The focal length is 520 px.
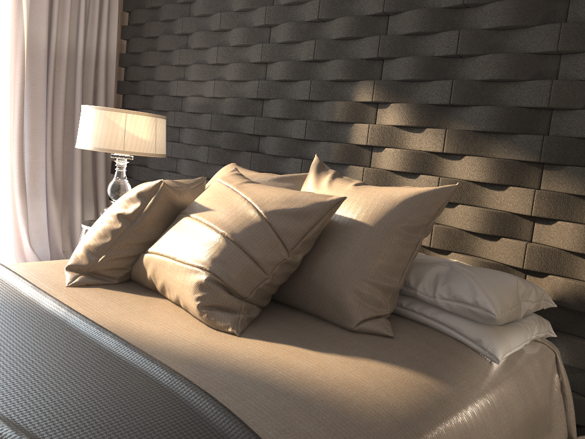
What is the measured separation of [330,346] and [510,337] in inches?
22.8

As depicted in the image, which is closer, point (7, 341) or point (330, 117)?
point (7, 341)

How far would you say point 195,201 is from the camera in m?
1.76

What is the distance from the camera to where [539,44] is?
1818 millimetres

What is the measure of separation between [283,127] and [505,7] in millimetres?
1291

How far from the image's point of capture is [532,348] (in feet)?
5.52

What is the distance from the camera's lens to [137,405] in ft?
3.24

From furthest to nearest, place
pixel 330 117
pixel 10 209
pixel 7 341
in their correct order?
pixel 10 209, pixel 330 117, pixel 7 341

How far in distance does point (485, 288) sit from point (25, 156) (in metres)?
3.22

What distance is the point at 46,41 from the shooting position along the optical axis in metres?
3.63

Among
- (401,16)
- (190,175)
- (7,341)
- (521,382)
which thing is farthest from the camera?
(190,175)

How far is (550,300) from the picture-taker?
1.76 m

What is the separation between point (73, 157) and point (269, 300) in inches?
108

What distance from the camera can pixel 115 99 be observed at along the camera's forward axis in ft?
13.8

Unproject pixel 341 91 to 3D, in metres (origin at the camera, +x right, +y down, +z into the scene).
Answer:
(0.24, -0.62, 2.52)

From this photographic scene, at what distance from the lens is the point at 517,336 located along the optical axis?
1.57m

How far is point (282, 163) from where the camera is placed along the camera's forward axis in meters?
2.83

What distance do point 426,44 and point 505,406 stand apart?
150 centimetres

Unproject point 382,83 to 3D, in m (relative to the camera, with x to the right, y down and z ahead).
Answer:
(0.40, -0.61, 2.31)

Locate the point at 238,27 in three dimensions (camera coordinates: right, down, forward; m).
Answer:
(-0.31, -1.10, 3.01)

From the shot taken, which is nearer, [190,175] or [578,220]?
[578,220]

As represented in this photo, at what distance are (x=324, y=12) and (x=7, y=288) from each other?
71.9 inches

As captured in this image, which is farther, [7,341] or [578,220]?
[578,220]
